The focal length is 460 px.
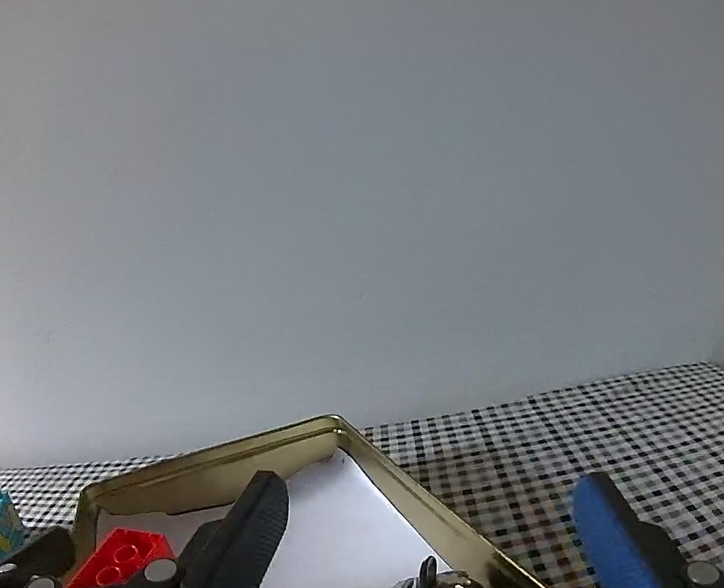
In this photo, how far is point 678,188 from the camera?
15.50 inches

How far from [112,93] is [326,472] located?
39.7 cm

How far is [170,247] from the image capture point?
396 millimetres

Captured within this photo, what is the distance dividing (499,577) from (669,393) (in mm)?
327

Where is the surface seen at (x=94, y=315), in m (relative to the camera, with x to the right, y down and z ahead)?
(-0.269, 0.013, 0.403)

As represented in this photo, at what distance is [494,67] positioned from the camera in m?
0.37

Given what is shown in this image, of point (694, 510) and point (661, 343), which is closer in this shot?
point (694, 510)

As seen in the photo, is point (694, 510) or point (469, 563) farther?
point (694, 510)

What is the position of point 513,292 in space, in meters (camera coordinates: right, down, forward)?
(0.140, -0.003, 0.410)

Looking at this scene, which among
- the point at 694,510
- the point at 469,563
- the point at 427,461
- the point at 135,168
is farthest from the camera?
the point at 135,168

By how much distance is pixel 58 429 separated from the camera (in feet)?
1.37

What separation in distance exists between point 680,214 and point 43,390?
28.16 inches

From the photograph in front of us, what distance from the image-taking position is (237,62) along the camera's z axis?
36.9cm

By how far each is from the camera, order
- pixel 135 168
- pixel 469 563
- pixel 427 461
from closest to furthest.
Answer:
1. pixel 469 563
2. pixel 427 461
3. pixel 135 168

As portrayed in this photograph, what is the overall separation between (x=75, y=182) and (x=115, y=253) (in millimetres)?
88

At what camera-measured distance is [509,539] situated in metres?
0.23

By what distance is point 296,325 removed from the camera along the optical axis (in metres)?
0.41

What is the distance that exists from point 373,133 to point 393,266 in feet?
0.39

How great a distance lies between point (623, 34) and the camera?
0.36 meters

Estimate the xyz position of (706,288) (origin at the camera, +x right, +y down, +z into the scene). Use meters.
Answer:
(0.385, -0.018, 0.413)

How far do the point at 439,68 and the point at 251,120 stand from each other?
0.559 ft

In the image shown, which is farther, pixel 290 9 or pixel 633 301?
pixel 633 301

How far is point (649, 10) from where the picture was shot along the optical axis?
1.167 feet
